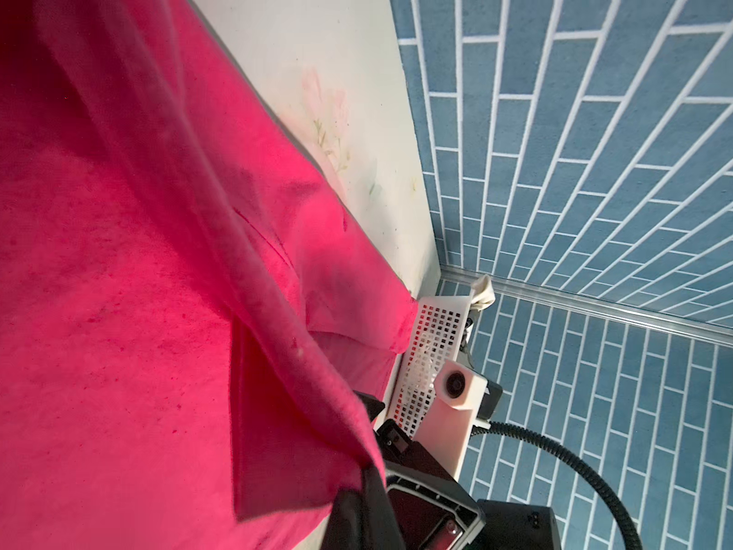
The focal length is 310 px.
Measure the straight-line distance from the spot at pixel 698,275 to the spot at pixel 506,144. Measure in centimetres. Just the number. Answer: 44.4
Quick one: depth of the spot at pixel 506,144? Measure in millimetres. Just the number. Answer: 432
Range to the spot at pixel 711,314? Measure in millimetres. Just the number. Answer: 663
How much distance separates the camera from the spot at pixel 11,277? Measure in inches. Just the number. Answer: 3.6
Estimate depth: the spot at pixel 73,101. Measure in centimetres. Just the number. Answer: 9.7
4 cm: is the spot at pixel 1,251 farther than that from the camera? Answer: Yep.
